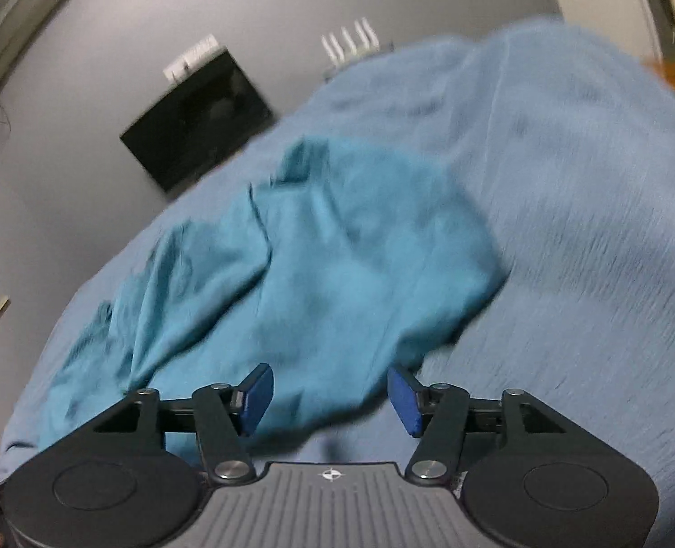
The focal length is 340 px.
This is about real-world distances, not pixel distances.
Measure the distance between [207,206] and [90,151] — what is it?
5.334ft

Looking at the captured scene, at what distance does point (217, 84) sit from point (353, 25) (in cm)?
75.7

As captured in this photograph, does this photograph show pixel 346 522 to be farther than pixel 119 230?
No

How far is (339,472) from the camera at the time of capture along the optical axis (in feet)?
0.187

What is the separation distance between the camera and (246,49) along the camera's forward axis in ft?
4.611

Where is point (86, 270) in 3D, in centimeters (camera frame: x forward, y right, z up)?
(195.9, -184.7, 4.9)

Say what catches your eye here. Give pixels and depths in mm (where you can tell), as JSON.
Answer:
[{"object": "teal garment", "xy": [311, 266]}, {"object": "dark screen", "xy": [196, 121], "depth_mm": 1446}]

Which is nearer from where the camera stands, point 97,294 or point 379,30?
point 97,294

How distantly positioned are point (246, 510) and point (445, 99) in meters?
0.476

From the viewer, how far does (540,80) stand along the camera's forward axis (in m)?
0.224

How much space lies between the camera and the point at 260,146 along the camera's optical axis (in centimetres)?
82.9

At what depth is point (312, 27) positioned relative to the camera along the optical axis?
1.377 meters

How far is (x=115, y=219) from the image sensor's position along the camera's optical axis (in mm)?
1814

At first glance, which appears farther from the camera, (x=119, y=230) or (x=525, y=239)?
(x=119, y=230)

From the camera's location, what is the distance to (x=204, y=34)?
1321 mm

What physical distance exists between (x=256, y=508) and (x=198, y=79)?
5.713 ft

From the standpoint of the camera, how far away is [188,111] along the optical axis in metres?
1.404

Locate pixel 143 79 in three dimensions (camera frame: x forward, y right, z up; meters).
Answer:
(1.392, -1.064, 1.091)
